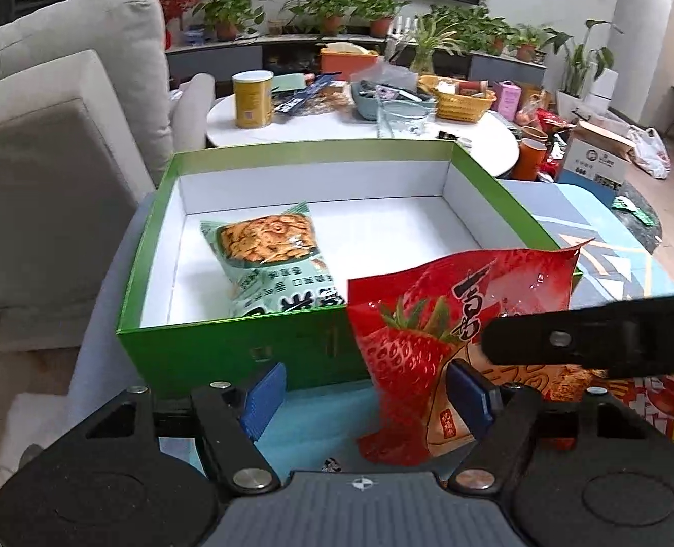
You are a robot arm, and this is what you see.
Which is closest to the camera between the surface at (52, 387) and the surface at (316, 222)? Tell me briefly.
The surface at (316, 222) is nearer the lens.
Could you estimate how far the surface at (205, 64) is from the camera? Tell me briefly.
Its depth is about 183.1 cm.
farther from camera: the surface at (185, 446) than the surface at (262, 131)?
No
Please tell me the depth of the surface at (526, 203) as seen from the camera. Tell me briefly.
I'd say 40.2 cm.
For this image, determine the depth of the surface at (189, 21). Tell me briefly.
Close to 172.8 cm.
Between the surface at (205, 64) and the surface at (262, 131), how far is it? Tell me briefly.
I get 152.1 cm.
